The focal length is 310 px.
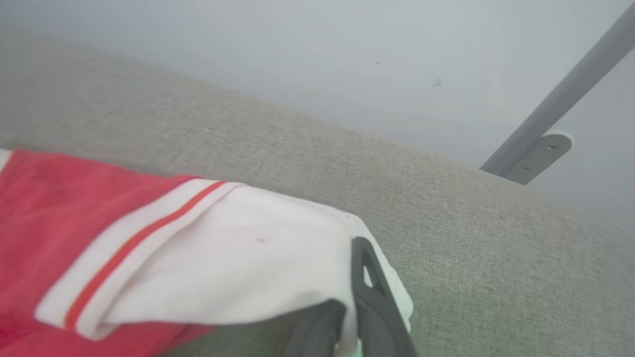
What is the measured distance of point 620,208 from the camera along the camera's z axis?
1.383ft

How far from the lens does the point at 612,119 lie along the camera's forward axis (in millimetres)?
315

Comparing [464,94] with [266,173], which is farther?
[464,94]

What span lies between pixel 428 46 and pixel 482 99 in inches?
3.45

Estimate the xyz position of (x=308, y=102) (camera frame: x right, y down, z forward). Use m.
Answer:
(-0.010, -0.093, 0.385)

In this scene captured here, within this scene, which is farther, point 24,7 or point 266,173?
point 24,7

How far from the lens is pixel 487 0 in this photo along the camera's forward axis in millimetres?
247

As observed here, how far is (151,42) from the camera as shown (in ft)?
1.208

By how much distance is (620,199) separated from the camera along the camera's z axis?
1.328ft

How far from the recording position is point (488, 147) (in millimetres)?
375

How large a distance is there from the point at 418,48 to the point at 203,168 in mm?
227

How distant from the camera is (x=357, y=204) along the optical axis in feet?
0.661

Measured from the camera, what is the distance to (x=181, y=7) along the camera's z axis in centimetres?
32.4

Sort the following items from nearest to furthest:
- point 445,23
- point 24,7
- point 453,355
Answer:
point 453,355, point 445,23, point 24,7

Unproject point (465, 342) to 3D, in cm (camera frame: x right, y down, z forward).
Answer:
(8.5, 9.5, 16.5)

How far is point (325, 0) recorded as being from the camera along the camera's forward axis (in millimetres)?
282

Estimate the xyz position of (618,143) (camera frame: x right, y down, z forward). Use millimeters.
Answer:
(363, -43, 336)

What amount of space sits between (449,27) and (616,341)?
0.269 m

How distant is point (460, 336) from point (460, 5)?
25.6 centimetres

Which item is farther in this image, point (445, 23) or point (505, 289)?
point (445, 23)

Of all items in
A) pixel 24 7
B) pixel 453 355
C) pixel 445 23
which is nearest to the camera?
pixel 453 355

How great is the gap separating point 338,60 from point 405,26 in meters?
0.076

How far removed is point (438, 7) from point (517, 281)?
0.746 ft
